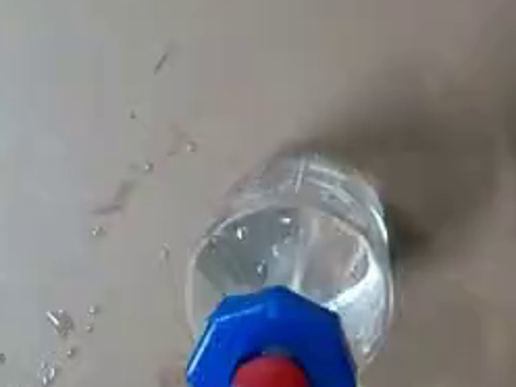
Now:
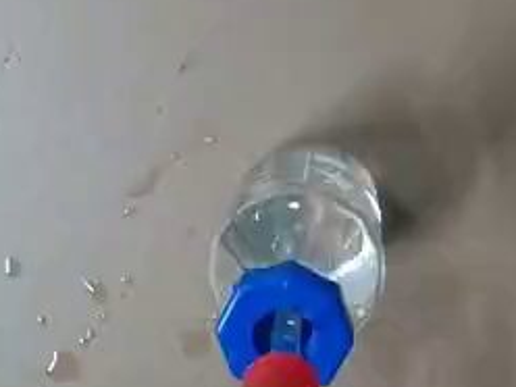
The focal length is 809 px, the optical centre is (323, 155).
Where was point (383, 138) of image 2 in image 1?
[389, 147]
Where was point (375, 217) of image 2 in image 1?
[380, 235]
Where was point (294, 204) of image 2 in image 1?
[284, 220]
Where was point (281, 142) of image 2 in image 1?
[272, 151]
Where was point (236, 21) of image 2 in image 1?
[218, 13]
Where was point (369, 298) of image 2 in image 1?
[375, 330]
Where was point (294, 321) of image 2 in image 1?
[284, 358]
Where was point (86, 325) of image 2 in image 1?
[49, 363]
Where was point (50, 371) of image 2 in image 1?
out of view
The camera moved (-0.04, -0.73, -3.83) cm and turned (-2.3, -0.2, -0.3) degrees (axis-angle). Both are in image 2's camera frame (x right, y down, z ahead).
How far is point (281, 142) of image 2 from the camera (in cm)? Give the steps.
Same point in image 1: (272, 151)
Lens distortion: small
Without the rotation = (272, 151) rotated by (2.3, 0.2, 0.3) degrees = (275, 118)
Parallax in y = 118 - 142 = -24 px
Pixels from centre = 118 - 155 = -37 px
Depth = (focal length * move down - pixels from centre * move ahead) / parallax = (809 * (-0.73) - (-37) * (-3.83)) / (-24) = (-590.57 - 141.71) / (-24) = -732.28 / (-24) = 30.5 cm
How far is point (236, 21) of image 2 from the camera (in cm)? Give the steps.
Same point in image 1: (218, 13)
Lens distortion: small
Without the rotation = (218, 13) rotated by (2.3, 0.2, 0.3) degrees = (221, -21)
Parallax in y = -21 - 21 = -42 px
Pixels from centre = -21 - 155 = -176 px
Depth = (focal length * move down - pixels from centre * move ahead) / parallax = (809 * (-0.73) - (-176) * (-3.83)) / (-42) = (-590.57 - 674.08) / (-42) = -1264.65 / (-42) = 30.1 cm
